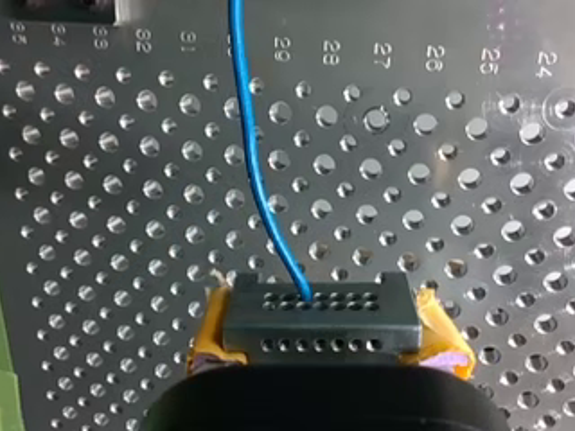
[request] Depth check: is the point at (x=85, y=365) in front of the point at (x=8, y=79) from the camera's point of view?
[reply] no
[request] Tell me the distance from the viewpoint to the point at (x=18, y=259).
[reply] 287mm
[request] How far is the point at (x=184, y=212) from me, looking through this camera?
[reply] 254mm
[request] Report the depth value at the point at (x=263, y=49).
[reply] 221mm
